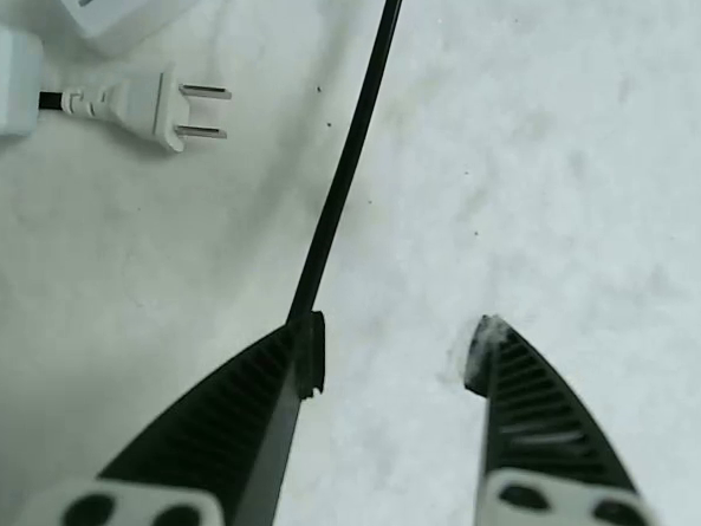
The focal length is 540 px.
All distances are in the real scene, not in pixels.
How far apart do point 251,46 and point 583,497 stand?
0.158 meters

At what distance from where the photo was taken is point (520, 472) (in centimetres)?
8.1

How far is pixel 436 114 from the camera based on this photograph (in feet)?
0.588

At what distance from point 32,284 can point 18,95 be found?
6.1cm

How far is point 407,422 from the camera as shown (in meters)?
0.183

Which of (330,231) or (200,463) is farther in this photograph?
(330,231)

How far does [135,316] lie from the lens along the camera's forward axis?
0.585 feet

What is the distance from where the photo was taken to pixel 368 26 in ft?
0.582

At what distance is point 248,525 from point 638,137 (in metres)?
0.171

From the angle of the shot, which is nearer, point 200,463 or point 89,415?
point 200,463

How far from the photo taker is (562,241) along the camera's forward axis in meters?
0.183

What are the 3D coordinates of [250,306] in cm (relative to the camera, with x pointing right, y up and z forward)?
(-3.4, -1.5, 17.9)

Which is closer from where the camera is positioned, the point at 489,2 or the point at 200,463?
the point at 200,463

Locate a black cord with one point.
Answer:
(343,180)

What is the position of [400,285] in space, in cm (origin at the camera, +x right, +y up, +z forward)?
(1.7, -0.8, 18.1)

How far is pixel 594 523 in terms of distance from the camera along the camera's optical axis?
0.235 ft

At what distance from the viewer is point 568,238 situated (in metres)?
0.183

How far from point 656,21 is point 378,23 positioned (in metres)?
0.094
